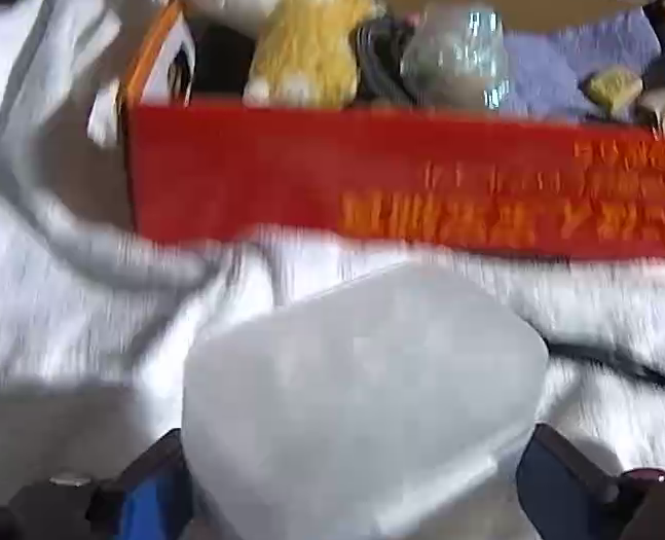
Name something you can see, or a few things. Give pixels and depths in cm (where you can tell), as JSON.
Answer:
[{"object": "translucent white plastic container", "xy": [361, 398]}, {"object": "red cardboard box", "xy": [474, 198], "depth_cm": 30.1}]

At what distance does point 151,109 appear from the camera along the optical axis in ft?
0.89

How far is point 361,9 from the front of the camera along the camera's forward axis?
15.42 inches

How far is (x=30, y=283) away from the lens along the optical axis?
29.5 cm

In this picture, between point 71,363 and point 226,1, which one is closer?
point 71,363

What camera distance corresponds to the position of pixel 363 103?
374mm

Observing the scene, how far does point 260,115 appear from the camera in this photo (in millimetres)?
275

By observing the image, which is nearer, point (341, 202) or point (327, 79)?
point (341, 202)

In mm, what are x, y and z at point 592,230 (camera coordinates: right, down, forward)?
(110, -16, 312)

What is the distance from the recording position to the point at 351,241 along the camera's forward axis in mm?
310

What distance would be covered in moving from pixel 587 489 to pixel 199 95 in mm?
348

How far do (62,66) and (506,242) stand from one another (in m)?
0.24

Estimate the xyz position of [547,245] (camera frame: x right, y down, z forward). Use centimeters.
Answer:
(9.0, -1.0, 31.6)

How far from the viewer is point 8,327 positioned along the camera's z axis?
0.845 ft

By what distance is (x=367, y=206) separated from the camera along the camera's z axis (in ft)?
0.98

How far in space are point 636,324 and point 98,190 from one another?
0.23 metres

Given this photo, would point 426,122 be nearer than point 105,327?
No

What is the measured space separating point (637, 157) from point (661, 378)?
9.1cm
